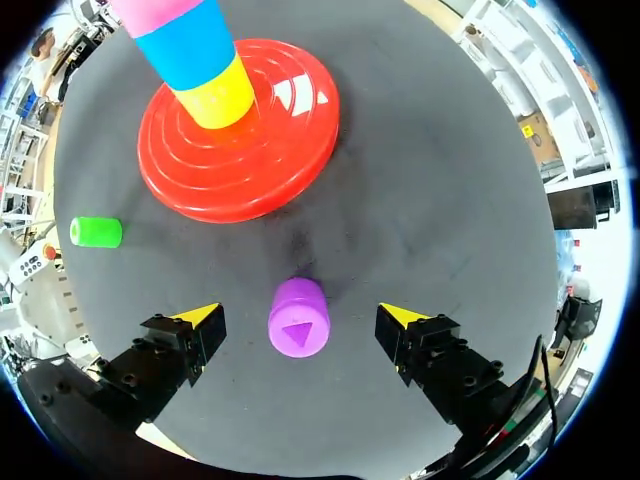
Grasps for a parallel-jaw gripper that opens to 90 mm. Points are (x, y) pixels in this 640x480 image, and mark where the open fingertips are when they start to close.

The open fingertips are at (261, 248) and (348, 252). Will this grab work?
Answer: No

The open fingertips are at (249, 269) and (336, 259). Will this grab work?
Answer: No

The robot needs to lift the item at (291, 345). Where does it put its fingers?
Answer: [[258, 306], [341, 313]]

